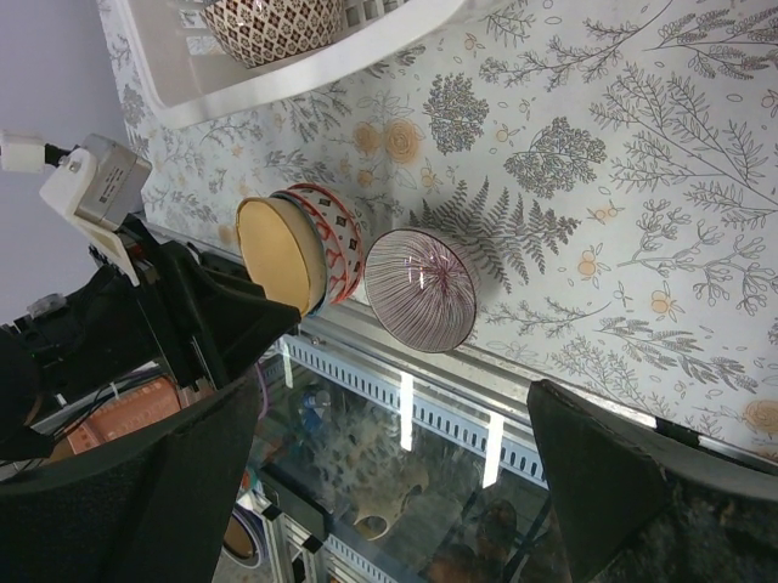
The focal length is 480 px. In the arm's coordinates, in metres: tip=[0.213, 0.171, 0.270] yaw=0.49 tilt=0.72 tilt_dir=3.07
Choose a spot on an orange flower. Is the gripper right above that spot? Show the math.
Orange flower: at (401, 140)
Spot straight below the gripper: (616, 175)
Error right in the picture ~ -0.185 m
Error up in the picture ~ 0.001 m
Picture right, in the arm's axes = (cos(yaw), sin(yaw)) = (cos(0.49), sin(0.49)) = (0.882, 0.471)
Picture up, in the arm's axes = (-sin(yaw), cos(yaw)) = (-0.471, 0.882)
Move = error right * picture right + error up * picture up = -0.185 * (0.882, 0.471) + 0.001 * (-0.471, 0.882) = (-0.164, -0.086) m
Target = tip + move = (0.213, 0.171) + (-0.164, -0.086) = (0.049, 0.085) m
Distance to move = sqrt((-0.164)**2 + (-0.086)**2) = 0.185 m
Lined up (within 0.02 m)? 0.185 >= 0.02, so no
